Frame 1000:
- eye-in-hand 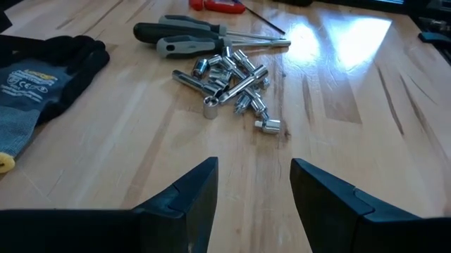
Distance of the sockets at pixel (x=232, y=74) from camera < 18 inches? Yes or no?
yes
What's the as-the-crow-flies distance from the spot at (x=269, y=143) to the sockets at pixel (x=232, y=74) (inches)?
Close to 4.1 inches.
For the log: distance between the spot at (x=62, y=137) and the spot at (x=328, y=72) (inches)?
Somewhere around 13.4 inches.
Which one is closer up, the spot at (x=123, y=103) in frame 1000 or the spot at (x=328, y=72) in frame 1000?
Pretty sure it's the spot at (x=123, y=103) in frame 1000.
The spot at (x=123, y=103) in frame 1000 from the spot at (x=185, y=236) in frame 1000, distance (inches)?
Roughly 9.0 inches.
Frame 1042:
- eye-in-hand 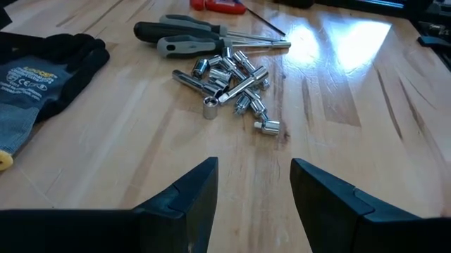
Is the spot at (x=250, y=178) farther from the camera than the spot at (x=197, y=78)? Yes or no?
no
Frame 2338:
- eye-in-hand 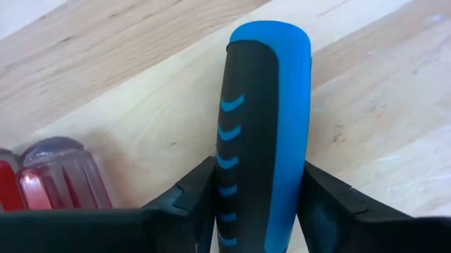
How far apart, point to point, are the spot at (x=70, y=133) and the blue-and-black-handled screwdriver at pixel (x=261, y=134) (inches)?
Approximately 3.6 inches.
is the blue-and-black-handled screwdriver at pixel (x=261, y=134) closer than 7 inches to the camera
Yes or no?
yes
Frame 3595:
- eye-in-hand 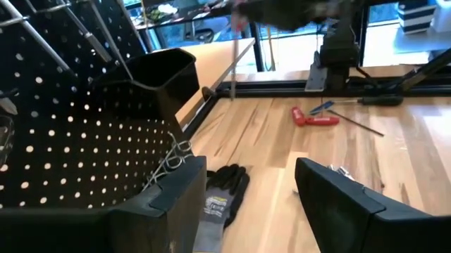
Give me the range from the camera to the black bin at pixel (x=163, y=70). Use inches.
Roughly 12.7 inches from the viewpoint.
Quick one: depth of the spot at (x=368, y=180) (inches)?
Close to 15.9 inches.
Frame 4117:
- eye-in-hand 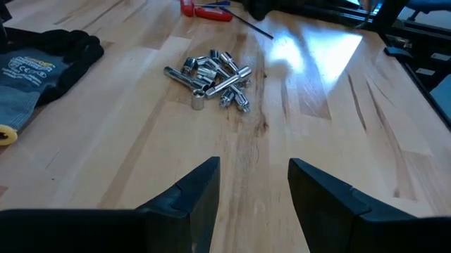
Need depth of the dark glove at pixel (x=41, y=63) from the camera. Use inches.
That's 10.2 inches.
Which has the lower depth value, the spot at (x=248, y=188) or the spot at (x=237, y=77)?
The spot at (x=248, y=188) is nearer the lens.
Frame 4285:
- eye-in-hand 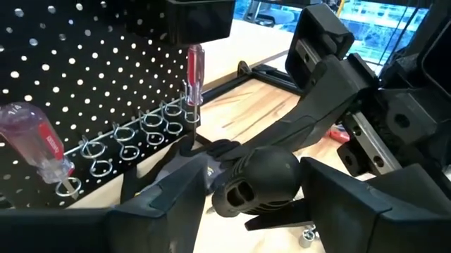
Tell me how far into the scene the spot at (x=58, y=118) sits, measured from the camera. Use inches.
Maybe 10.2 inches.
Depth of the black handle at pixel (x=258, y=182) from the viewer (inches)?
3.8 inches, roughly.
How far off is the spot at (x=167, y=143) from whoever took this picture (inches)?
Around 16.2 inches.
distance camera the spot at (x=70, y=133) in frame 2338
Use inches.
Somewhere near 4.2 inches.
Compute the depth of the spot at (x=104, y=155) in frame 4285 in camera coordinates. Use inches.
Approximately 12.5 inches.
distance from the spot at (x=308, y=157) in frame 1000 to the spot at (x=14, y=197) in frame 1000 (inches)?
Best guess: 10.3 inches.
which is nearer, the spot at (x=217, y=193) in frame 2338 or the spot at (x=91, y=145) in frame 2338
Going with the spot at (x=217, y=193) in frame 2338.
